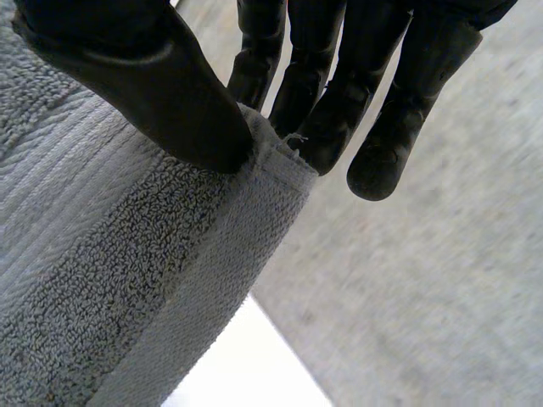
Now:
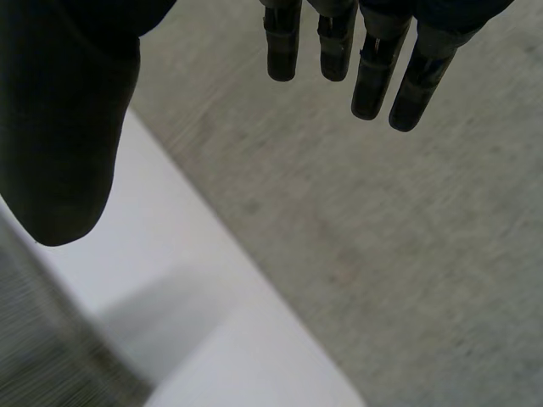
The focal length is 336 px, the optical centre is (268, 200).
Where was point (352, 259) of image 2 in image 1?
[416, 379]
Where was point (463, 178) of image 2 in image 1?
[534, 296]
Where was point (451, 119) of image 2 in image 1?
[509, 233]
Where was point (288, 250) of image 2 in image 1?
[347, 365]
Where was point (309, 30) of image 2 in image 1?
[353, 151]
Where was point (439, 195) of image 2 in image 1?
[508, 313]
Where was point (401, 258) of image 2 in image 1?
[473, 383]
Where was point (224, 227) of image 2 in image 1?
[281, 337]
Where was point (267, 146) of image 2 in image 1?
[320, 258]
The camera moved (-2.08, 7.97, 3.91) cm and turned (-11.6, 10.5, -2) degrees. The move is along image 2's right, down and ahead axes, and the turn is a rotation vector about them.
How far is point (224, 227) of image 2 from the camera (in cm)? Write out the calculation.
In image 1: (281, 337)
Lens distortion: small
Without the rotation = (281, 337) rotated by (11.6, -10.5, 2) degrees = (216, 263)
Disparity in y = 263 - 227 = 36 px
Pixels from centre = 263 - 200 = 63 px
Depth = (focal length × move down - pixels from centre × move ahead) / disparity = (336 × 7.97 - 63 × 3.91) / 36 = (2677.92 - 246.33) / 36 = 2431.59 / 36 = 67.5 cm
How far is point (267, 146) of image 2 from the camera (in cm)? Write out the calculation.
In image 1: (320, 258)
Lens distortion: small
Without the rotation = (320, 258) rotated by (11.6, -10.5, 2) degrees = (257, 190)
Disparity in y = 190 - 146 = 44 px
Pixels from centre = 190 - 200 = -10 px
Depth = (focal length × move down - pixels from centre × move ahead) / disparity = (336 × 7.97 - (-10) × 3.91) / 44 = (2677.92 - (-39.1)) / 44 = 2717.02 / 44 = 61.8 cm
